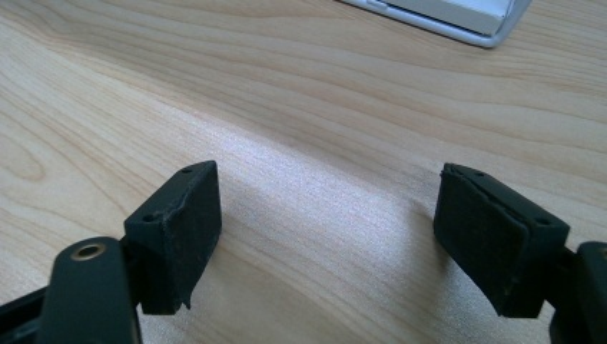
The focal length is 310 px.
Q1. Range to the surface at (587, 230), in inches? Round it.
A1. 4 in

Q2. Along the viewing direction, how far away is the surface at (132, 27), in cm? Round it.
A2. 15 cm

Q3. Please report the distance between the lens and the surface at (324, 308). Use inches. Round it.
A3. 4 in

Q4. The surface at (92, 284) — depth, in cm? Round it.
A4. 5 cm

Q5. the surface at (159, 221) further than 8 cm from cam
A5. no

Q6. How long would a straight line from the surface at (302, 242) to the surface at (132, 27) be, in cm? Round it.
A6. 13 cm

